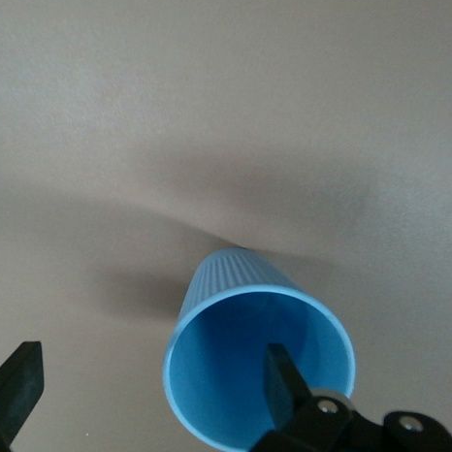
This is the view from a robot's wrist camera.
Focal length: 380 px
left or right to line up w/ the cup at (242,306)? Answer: right
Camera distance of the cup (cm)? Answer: ~25.9 centimetres
